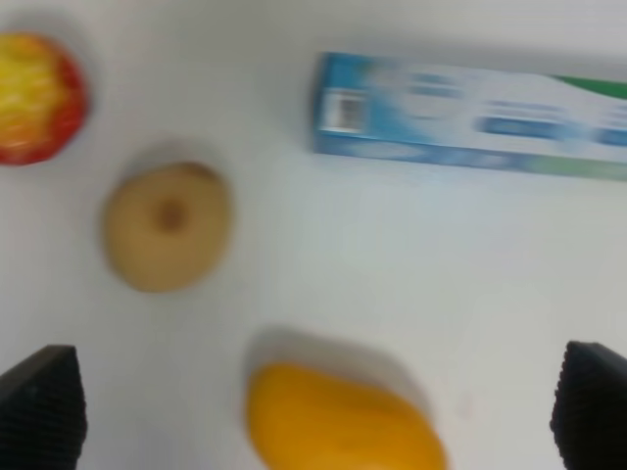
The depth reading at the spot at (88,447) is 13.3 in.
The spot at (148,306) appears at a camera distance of 13.5 in.
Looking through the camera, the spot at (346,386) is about 12.0 in away.
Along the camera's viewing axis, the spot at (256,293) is 13.5 in out.
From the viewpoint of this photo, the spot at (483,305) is 13.7 in away.
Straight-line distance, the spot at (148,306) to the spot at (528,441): 9.2 in.
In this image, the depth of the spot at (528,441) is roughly 13.7 in.
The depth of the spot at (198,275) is 12.4 in.
